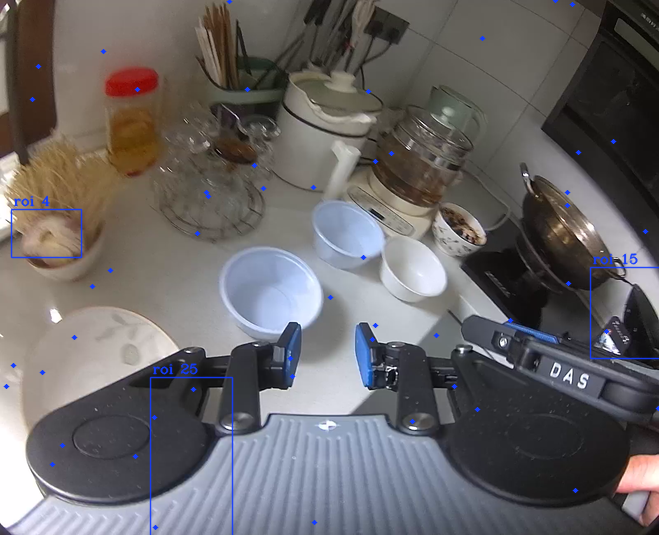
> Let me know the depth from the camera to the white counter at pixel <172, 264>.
369 millimeters
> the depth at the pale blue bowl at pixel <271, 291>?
401 millimeters
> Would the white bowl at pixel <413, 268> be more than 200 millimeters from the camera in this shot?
yes
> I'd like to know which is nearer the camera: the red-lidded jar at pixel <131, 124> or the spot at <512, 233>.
the red-lidded jar at pixel <131, 124>
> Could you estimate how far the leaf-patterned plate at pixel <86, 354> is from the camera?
235 millimeters
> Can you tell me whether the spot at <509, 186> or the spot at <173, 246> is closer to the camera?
the spot at <173, 246>
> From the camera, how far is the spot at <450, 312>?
516 millimeters
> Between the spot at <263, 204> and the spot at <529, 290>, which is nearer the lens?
the spot at <263, 204>
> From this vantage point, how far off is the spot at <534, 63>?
677 millimeters
